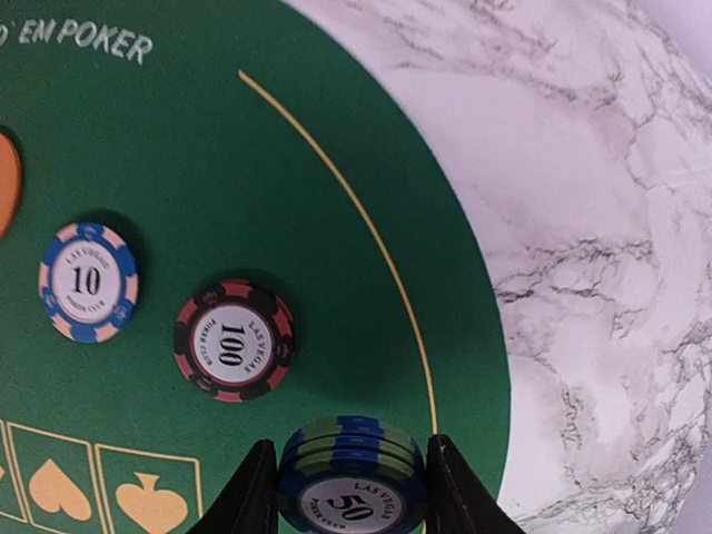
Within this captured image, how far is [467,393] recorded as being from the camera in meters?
0.143

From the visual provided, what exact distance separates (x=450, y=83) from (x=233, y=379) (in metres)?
0.140

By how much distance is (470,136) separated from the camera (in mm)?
145

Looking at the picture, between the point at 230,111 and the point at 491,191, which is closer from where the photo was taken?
the point at 230,111

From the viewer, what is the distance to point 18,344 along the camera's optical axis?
0.108 metres

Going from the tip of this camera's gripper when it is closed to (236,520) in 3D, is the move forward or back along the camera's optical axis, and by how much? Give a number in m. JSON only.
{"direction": "back", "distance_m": 0.034}

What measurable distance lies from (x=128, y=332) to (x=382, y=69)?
0.136 metres

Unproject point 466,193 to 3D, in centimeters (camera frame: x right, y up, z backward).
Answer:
(4.7, 2.8, -14.4)

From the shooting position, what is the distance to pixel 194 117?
12.1cm

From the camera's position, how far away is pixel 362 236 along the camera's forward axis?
0.134 meters

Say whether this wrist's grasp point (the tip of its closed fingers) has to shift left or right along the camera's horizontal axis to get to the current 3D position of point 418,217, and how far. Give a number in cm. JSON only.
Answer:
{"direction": "right", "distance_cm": 2.5}

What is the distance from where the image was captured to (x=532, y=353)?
0.500 feet

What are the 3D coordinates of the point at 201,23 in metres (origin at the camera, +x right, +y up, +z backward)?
(-0.056, 0.093, -0.121)

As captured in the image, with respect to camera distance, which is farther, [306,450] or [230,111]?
[230,111]

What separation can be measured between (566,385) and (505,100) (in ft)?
0.444

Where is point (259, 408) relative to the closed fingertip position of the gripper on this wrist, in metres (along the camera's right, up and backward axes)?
(-0.032, 0.001, -0.034)

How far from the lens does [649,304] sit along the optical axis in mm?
171

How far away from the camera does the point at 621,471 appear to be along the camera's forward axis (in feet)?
0.565

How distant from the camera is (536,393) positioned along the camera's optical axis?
0.154 meters

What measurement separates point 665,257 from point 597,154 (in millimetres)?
83

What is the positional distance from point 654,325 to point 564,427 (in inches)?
3.39

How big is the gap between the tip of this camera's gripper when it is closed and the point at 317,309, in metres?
0.053

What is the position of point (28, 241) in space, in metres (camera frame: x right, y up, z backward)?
(-0.119, 0.008, -0.109)

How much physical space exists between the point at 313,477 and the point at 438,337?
0.078 metres

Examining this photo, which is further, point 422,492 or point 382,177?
point 382,177
